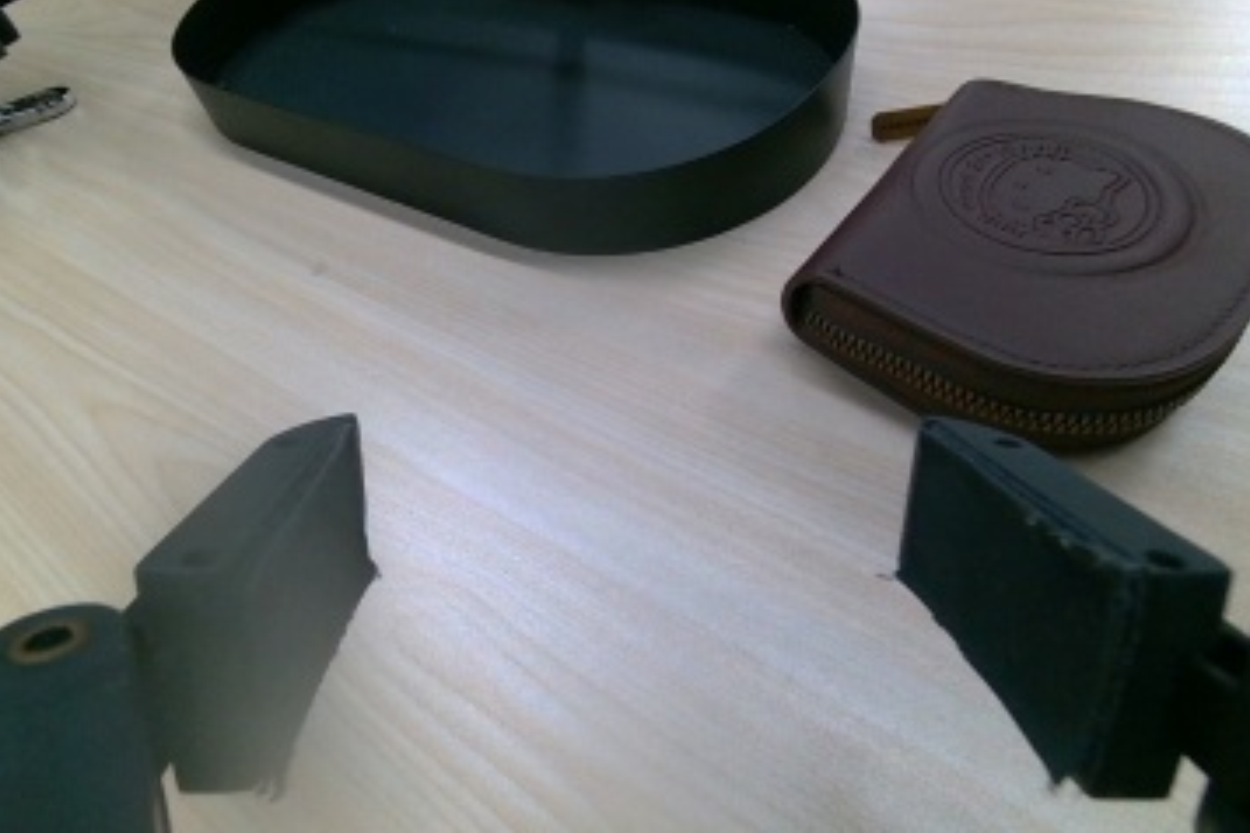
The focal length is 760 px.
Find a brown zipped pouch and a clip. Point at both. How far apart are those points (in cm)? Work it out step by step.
Brown zipped pouch: pixel (1052, 257), depth: about 17.1 cm
Clip: pixel (1, 110), depth: about 36.7 cm
Gap in the image plane: about 40.0 cm
Depth gap = 36.7 - 17.1 = 19.6 cm
Straight-line distance = sqrt(gap in the image plane^2 + depth gap^2) = sqrt(40.0^2 + 19.6^2) = 44.5 cm
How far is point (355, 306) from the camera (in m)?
0.242
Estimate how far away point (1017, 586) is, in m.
0.076
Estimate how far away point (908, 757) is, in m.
0.140
